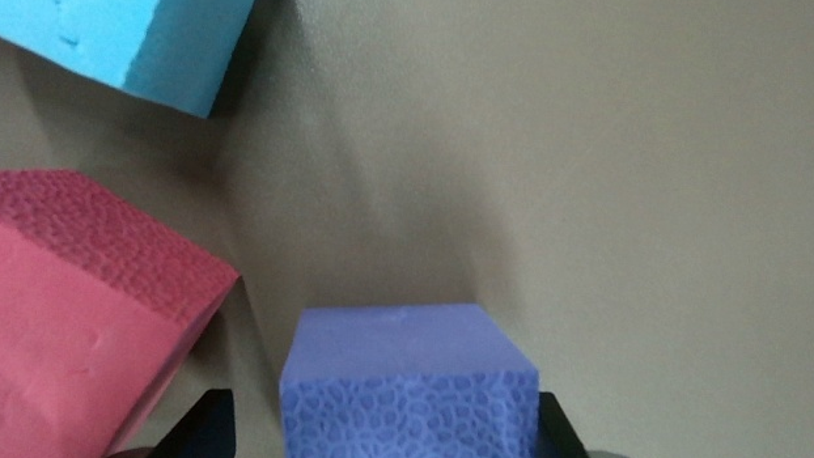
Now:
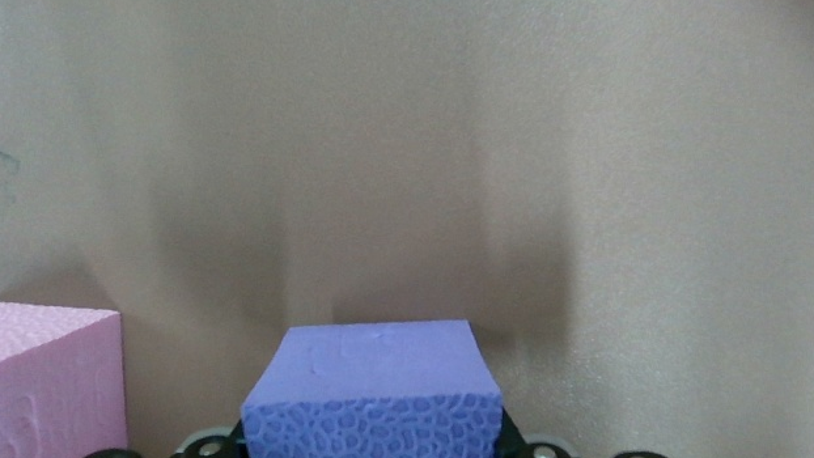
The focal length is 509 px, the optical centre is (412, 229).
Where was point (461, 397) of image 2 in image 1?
moved
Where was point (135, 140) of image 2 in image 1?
out of view
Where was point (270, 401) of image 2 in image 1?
moved
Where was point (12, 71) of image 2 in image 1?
out of view
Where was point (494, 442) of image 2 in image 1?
on the gripper
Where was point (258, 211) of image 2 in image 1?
out of view
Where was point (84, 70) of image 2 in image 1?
out of view
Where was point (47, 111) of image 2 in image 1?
out of view
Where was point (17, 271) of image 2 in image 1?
out of view
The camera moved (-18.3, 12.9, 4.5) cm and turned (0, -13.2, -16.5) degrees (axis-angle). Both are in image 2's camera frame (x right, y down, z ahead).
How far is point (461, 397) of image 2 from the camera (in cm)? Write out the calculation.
In image 1: it moved, so can't triangulate
Depth by eye ≈ 11.7 cm
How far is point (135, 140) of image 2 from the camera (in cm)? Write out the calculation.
In image 1: out of view, so can't triangulate
Depth by eye ≈ 18.2 cm
